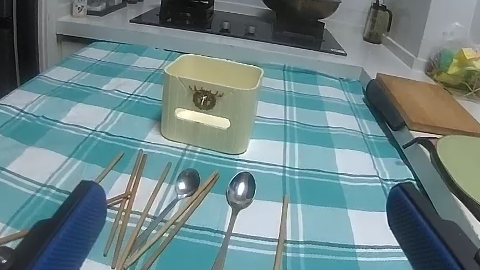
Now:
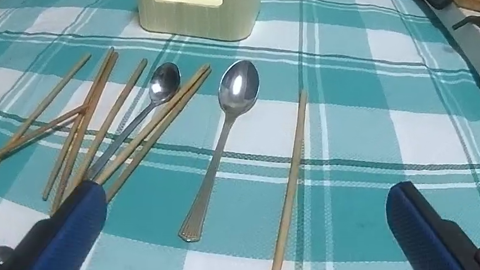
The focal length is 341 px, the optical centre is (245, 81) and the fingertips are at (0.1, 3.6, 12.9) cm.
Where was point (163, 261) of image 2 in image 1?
out of view
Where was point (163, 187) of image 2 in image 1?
[192, 253]
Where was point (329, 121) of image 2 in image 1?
[303, 215]
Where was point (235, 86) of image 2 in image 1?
[239, 189]
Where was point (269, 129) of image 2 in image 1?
[262, 219]
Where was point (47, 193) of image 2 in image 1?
[106, 251]
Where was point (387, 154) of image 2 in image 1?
[344, 238]
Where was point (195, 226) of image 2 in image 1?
out of view
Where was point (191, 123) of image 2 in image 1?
[208, 213]
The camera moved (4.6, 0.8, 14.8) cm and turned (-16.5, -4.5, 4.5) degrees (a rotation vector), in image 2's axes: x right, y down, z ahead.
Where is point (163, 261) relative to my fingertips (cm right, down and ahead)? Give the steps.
Same point in image 1: out of view, so can't triangulate
Depth by eye ≈ 20.7 cm
Right of the camera ≈ -5.7 cm
Down from the camera ≈ 12.4 cm
From the fingertips = (right, down, depth) − fingertips = (-5.7, 12.4, 20.7) − (0.1, 3.6, 12.9) = (-5.8, 8.8, 7.8) cm
Would closing now pinch that exact spot? no
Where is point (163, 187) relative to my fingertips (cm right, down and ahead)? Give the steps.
Same point in image 1: (192, 253)
Lens distortion: significant, but it mostly cancels in the depth
Without the rotation = (192, 253) rotated by (16.5, 4.5, -4.5) degrees = (232, 144)
Disparity in x = 232 − 163 = 69 px
Pixels from centre = 232 − 245 = -13 px
Depth = (focal length × move right − pixels from centre × move ahead) / disparity = (341 × 4.6 − (-13) × 14.8) / 69 = (1568.6 − (-192.4)) / 69 = 1761 / 69 = 25.5 cm
Right of the camera ≈ -6.5 cm
Down from the camera ≈ 8.3 cm
From the fingertips = (right, down, depth) − fingertips = (-6.5, 8.3, 25.5) − (0.1, 3.6, 12.9) = (-6.6, 4.7, 12.6) cm
Would closing now pinch that exact spot? no
